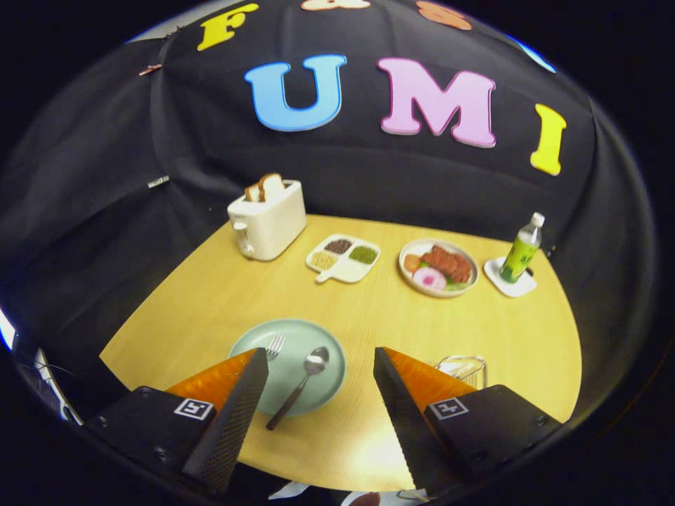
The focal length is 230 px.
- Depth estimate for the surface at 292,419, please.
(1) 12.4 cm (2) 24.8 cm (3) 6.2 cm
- 2
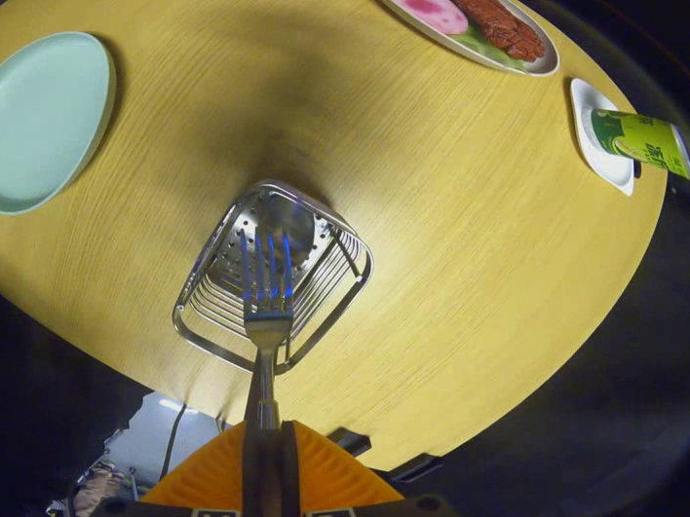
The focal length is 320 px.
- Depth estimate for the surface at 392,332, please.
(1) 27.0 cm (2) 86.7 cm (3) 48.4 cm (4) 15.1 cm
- 1
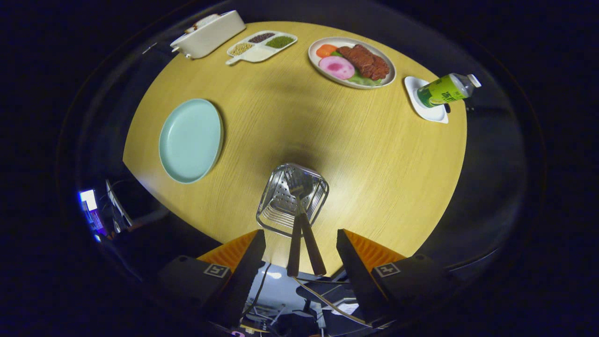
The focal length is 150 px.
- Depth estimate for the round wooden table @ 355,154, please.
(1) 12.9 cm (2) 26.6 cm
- 2
